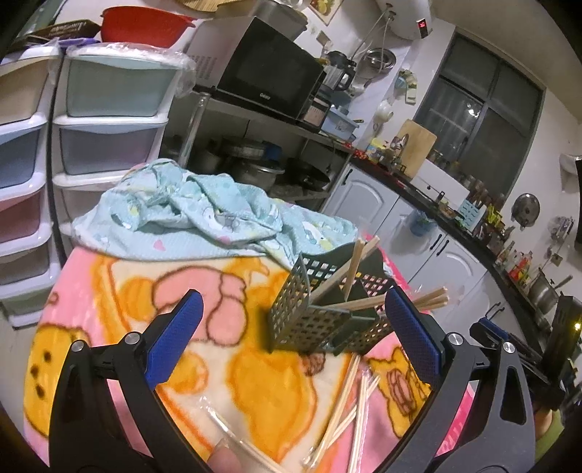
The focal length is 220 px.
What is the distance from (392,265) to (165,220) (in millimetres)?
643

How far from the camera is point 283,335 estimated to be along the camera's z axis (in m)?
0.25

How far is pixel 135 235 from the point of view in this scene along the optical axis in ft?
0.97

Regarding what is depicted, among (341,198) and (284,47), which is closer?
(284,47)

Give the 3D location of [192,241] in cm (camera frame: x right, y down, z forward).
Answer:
(-16.8, 1.7, 35.9)

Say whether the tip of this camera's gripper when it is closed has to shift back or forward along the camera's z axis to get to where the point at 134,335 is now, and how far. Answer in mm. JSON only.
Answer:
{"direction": "back", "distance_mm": 67}

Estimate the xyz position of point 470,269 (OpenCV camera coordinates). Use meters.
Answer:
(1.174, 0.243, 1.105)

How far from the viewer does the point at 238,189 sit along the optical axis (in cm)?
51.7

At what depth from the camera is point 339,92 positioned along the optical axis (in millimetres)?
1175

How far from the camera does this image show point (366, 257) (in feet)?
0.90

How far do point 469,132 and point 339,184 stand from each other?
4.715 feet

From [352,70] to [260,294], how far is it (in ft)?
3.57

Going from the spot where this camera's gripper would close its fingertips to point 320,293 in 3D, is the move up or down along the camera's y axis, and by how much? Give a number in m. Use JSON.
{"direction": "down", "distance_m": 0.045}

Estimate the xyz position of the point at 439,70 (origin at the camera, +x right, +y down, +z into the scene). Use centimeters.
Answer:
(139.0, -150.7, 133.5)

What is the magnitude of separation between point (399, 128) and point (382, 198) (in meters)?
0.83

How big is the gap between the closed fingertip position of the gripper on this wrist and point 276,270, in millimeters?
283

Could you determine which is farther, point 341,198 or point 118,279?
point 341,198

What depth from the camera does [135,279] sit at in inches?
9.85

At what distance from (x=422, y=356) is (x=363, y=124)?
6.077 ft

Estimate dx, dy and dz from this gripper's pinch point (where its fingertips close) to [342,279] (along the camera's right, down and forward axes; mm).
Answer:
(67, 26, 150)

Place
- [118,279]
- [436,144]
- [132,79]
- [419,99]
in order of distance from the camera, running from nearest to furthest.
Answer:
1. [118,279]
2. [132,79]
3. [419,99]
4. [436,144]

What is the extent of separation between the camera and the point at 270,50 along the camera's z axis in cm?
51.2

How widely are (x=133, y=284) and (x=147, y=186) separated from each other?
24.1cm

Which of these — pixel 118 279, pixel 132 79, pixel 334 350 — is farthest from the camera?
pixel 132 79

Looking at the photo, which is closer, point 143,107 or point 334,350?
point 334,350

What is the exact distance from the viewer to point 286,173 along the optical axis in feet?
4.66

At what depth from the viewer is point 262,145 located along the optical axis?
98.5 centimetres
